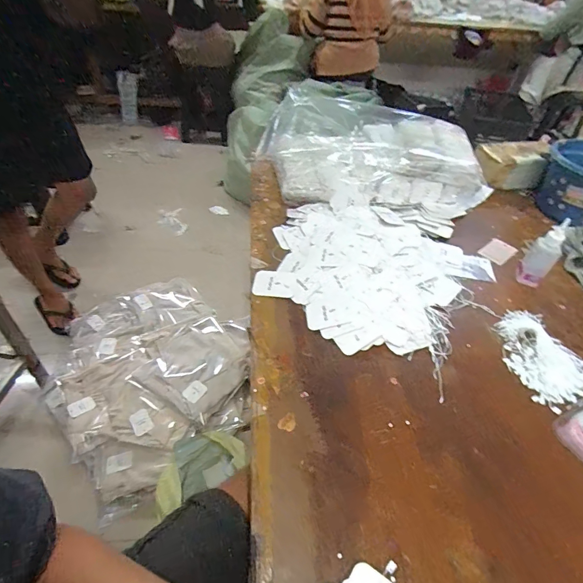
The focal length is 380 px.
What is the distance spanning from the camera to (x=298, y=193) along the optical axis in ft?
2.568

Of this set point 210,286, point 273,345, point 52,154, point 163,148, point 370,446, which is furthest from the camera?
point 163,148

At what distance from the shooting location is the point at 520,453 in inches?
18.56

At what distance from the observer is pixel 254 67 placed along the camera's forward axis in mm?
2016

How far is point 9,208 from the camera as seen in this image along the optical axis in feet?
4.566

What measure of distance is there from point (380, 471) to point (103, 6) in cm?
237.6

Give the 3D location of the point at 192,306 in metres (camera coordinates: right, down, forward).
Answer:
(-0.389, 0.059, 1.501)

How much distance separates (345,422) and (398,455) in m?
0.072

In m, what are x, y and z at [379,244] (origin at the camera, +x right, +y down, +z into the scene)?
(0.156, -0.083, 0.681)

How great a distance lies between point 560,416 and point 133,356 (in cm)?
112.1

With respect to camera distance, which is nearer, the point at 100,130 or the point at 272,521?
the point at 272,521

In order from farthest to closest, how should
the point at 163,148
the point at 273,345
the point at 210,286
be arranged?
1. the point at 163,148
2. the point at 210,286
3. the point at 273,345

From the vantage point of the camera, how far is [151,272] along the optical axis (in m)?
1.748

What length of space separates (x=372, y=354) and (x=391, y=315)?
2.59 inches

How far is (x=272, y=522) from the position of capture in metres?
0.397

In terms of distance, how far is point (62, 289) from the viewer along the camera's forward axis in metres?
1.504

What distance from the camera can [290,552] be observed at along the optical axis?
0.380m

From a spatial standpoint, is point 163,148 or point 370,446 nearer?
point 370,446

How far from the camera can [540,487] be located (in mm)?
442

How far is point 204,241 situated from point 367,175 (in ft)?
3.777

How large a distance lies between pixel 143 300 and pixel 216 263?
0.413m

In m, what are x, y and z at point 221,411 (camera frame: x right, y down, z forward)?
(-0.210, 0.361, 1.151)

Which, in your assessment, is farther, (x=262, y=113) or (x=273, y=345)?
(x=262, y=113)
